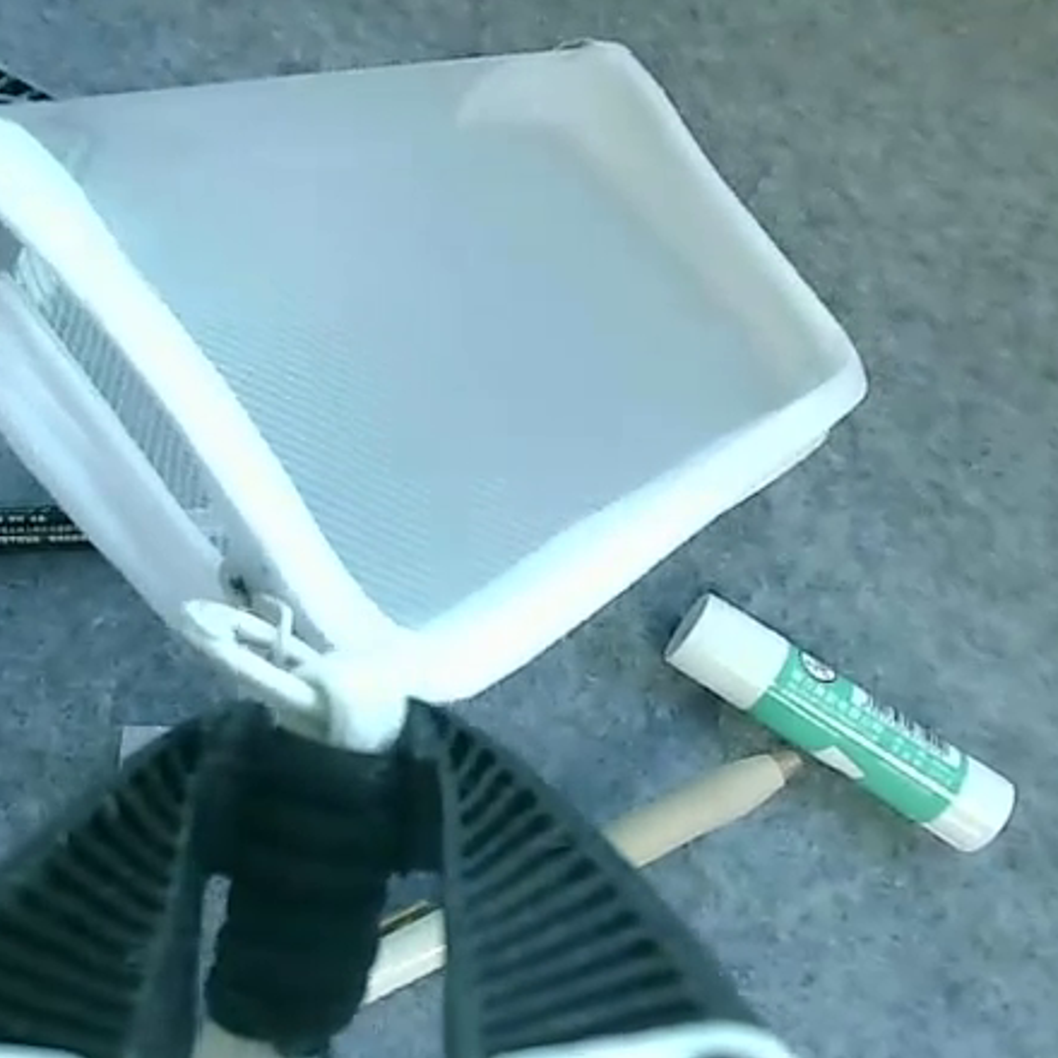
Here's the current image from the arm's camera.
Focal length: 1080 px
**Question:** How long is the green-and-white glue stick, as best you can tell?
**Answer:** ~83 millimetres

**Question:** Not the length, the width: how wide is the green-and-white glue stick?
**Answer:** ~19 millimetres

